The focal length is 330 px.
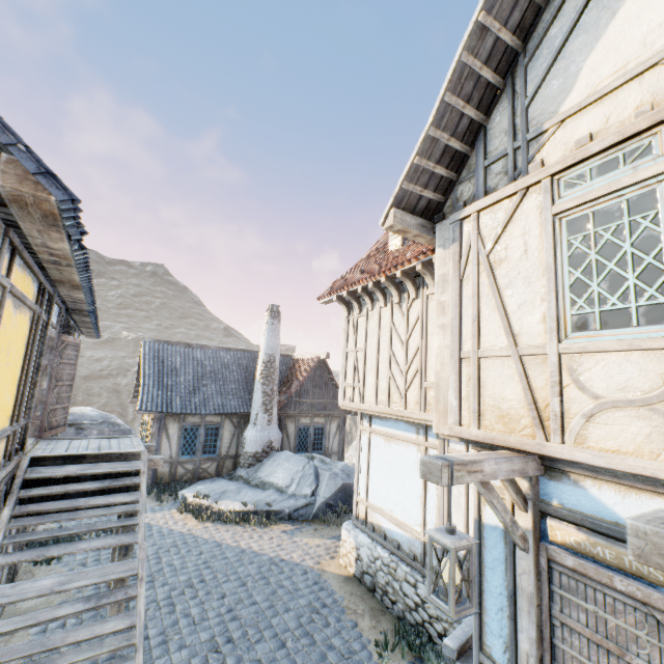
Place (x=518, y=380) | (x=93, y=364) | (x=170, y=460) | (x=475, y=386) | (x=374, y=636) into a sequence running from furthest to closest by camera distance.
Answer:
(x=93, y=364) → (x=170, y=460) → (x=374, y=636) → (x=475, y=386) → (x=518, y=380)

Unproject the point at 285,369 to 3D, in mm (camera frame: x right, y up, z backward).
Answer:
(-2544, -2087, -18297)

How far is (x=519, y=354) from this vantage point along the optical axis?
357 cm

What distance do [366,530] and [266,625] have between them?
2875 mm

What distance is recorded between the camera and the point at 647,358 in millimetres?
2666

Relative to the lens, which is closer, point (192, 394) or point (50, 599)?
point (50, 599)

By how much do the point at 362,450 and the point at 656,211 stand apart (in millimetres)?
7549

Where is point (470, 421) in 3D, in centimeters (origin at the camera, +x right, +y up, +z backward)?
(168, -109, -402)

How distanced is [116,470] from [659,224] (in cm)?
790

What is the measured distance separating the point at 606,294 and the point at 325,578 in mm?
8337

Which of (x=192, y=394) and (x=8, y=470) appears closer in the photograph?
(x=8, y=470)

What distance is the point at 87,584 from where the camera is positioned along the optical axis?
437 centimetres

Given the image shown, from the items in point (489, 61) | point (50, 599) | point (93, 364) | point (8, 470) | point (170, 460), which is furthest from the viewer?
point (93, 364)

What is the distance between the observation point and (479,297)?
4.13m

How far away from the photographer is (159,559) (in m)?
8.23

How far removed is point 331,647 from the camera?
19.1 ft

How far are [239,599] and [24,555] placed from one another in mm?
4240

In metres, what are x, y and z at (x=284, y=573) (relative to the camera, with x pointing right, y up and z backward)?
(-1.14, -5.81, -8.00)

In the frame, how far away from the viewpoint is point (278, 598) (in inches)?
278

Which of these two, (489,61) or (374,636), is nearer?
(489,61)

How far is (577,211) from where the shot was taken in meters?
3.27

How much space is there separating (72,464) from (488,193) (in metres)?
7.97

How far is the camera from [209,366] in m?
15.9
